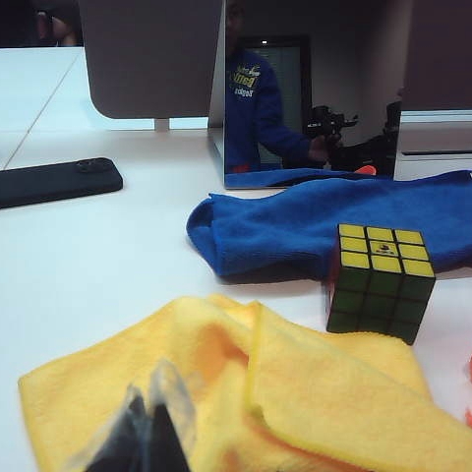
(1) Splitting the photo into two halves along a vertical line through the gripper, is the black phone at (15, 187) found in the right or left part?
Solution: left
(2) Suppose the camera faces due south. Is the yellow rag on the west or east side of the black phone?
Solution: west
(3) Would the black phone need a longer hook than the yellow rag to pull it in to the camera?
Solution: yes
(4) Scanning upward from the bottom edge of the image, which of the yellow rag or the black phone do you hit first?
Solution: the yellow rag
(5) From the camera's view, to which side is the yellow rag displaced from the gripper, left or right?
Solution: right
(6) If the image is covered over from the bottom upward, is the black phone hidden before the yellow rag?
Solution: no
